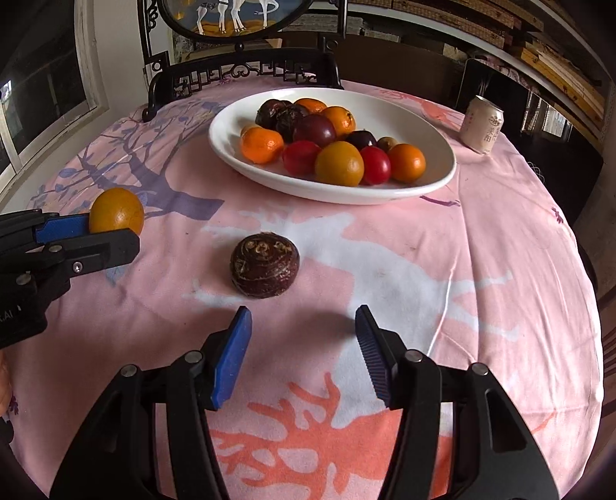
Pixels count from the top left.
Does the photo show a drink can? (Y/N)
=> Y
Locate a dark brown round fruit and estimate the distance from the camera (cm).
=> 265,265, 12 cm
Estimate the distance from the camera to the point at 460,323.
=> roughly 12 cm
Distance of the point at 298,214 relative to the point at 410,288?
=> roughly 9 cm
